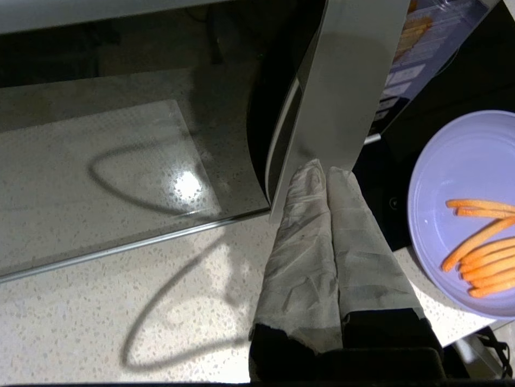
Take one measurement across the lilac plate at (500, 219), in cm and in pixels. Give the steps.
Actual size ≈ 20.0 cm
Opposite edges: (500, 111), (500, 318)
Size in the image = 318 − 111 = 207 px
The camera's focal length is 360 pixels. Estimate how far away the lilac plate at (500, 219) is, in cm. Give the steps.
Depth = focal length × actual size / size in the image = 360 × 20.0 / 207 = 34.8 cm
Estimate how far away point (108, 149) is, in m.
0.335
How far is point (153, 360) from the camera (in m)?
0.308
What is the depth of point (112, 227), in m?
0.330
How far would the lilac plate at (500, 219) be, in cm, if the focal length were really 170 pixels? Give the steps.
Depth = focal length × actual size / size in the image = 170 × 20.0 / 207 = 16.4 cm
